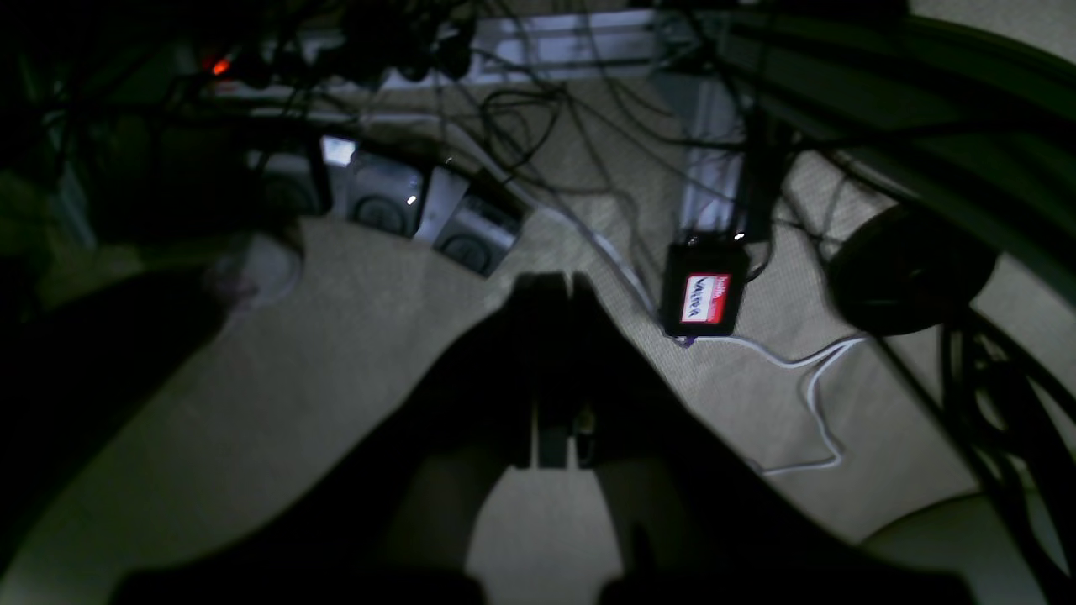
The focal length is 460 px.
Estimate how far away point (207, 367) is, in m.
0.855
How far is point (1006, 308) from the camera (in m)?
0.740
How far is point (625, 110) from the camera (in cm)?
57.5
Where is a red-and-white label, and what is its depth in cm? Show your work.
Position in the image: (704, 290)
Opposite edges: (683, 296), (725, 301)
Span in pixels = sqrt((725 - 683)**2 + (301 - 296)**2) = 42 px
Real span ~ 5.9 cm
Depth = focal length * real span / span in pixels = 460 * 5.9 / 42 = 64.6 cm
